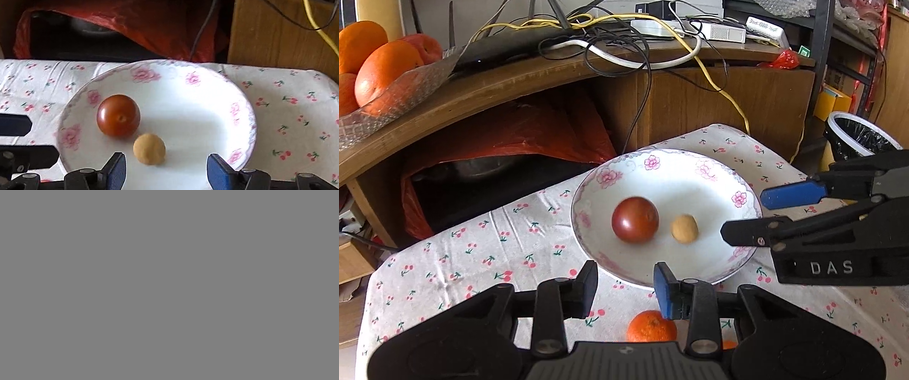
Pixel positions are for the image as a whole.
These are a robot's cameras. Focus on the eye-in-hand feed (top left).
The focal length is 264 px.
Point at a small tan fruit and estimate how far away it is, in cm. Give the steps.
Location: (149, 149)
Edges: (133, 149), (165, 149)
Span in the image = 165 - 133 = 32 px
Real span ~ 2.8 cm
Depth = focal length * real span / span in the image = 264 * 2.8 / 32 = 23.1 cm
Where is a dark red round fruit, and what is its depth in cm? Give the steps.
Location: (118, 116)
Edges: (96, 117), (140, 117)
Span in the image = 140 - 96 = 44 px
Real span ~ 4.1 cm
Depth = focal length * real span / span in the image = 264 * 4.1 / 44 = 24.6 cm
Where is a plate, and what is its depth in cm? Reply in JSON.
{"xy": [244, 129], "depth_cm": 22.8}
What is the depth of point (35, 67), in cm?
34.4
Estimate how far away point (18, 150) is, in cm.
14.4
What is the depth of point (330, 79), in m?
0.300
